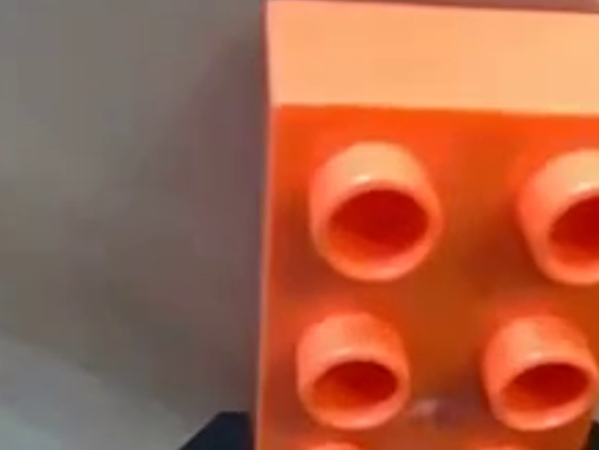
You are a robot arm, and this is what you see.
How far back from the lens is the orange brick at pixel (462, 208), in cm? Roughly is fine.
Roughly 7 centimetres

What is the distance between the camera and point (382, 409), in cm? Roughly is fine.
Roughly 8 centimetres

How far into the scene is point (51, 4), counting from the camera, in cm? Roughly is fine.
Roughly 9 centimetres

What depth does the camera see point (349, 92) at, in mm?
Roughly 66 millimetres

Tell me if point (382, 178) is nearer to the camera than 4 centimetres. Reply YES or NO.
NO

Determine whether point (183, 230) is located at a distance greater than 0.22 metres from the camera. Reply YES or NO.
NO

